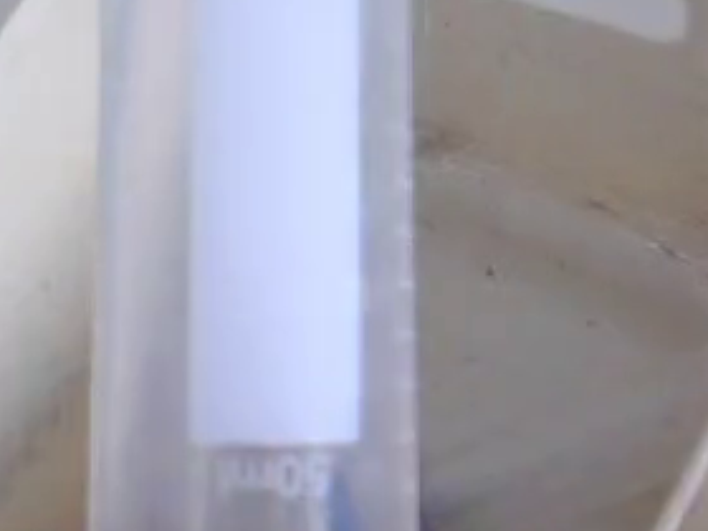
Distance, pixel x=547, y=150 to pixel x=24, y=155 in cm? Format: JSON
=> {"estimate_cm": 15}
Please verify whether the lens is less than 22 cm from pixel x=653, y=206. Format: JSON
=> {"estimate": false}
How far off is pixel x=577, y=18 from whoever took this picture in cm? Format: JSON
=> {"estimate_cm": 29}
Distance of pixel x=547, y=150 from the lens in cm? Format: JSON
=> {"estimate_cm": 36}
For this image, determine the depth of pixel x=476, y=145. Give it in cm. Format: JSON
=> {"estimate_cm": 38}
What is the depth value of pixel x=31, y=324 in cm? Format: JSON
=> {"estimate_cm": 31}
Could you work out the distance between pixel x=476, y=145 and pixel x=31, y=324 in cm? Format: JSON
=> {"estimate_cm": 14}
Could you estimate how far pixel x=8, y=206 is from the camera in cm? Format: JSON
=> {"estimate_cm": 29}
